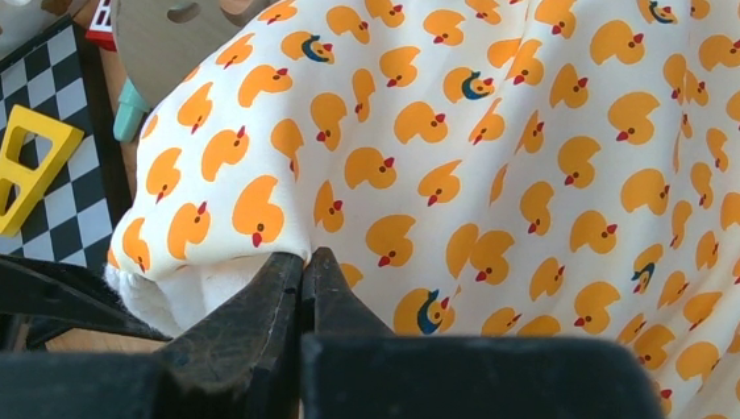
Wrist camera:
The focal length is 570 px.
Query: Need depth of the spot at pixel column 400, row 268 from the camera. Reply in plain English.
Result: Roughly 6.8 inches from the viewpoint.
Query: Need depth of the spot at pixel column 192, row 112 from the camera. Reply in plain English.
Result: Roughly 6.4 inches from the viewpoint.
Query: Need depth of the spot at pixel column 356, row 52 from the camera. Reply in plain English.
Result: Roughly 7.0 inches from the viewpoint.
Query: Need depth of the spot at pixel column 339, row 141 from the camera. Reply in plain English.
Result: Roughly 6.6 inches from the viewpoint.
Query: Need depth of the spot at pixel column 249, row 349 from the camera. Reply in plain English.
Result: Roughly 3.1 inches from the viewpoint.
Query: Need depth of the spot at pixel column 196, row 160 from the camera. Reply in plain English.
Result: Roughly 6.1 inches from the viewpoint.
